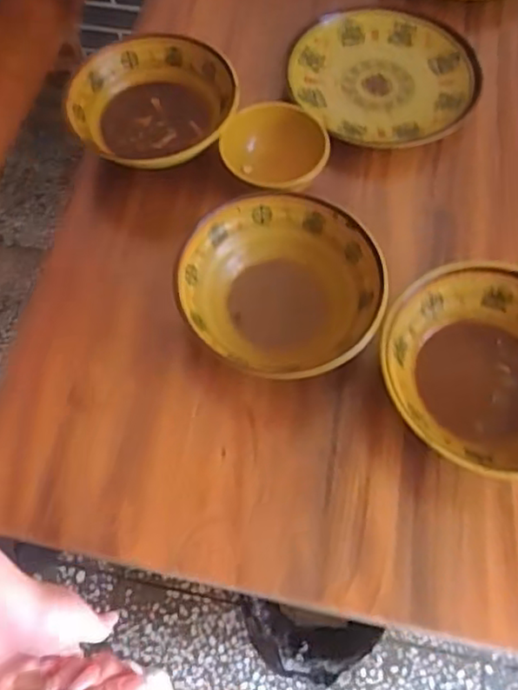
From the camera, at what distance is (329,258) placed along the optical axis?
611mm

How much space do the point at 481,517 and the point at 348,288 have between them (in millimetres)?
225

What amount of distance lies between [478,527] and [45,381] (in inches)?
15.76

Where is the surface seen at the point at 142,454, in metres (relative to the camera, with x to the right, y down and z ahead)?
(-0.105, 0.097, 0.585)

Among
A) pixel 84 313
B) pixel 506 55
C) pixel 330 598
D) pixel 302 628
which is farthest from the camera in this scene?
pixel 302 628

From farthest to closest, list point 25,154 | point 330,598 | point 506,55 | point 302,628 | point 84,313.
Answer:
point 25,154 → point 302,628 → point 506,55 → point 84,313 → point 330,598

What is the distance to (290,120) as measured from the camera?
2.177ft

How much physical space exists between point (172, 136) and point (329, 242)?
0.224 metres

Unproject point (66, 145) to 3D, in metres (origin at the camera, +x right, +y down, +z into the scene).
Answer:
(-0.529, -0.548, 1.705)

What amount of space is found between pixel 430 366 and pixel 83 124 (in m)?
0.431

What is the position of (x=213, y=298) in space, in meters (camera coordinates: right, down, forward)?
(-0.043, -0.044, 0.602)

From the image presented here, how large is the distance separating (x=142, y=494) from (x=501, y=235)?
18.14 inches

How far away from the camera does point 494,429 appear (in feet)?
1.888

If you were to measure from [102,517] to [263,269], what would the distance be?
271 millimetres

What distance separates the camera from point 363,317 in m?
0.580

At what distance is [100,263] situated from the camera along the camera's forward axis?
66.7 cm

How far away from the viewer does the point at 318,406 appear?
60.8cm

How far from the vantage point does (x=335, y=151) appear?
718mm

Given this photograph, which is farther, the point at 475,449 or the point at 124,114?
the point at 124,114

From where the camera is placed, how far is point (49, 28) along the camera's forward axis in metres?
1.226

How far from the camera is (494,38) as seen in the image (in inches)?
32.24

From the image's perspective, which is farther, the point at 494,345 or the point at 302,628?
the point at 302,628
